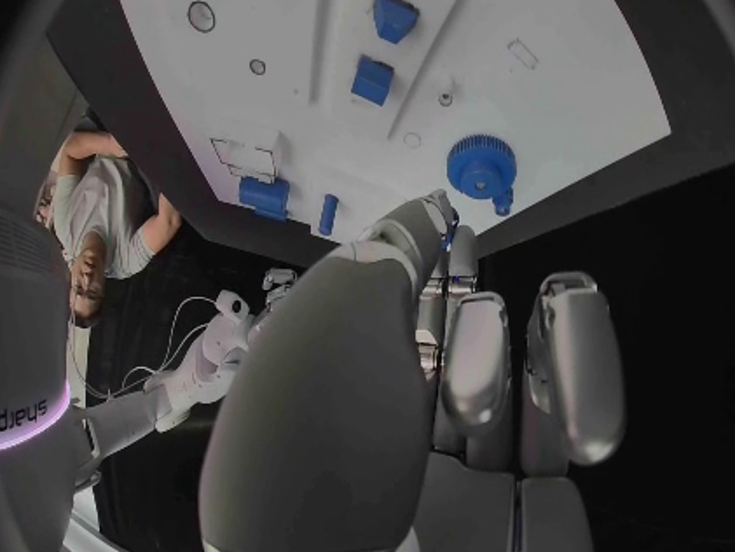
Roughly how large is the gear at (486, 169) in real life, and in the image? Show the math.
Physical size ≈ 4.8 cm
Endpoints: (471, 197), (502, 142)
Apparent size = √((502 - 471)² + (197 - 142)²) = 63 px
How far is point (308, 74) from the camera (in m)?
0.12
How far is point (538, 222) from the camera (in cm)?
23.7
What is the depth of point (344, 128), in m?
0.17
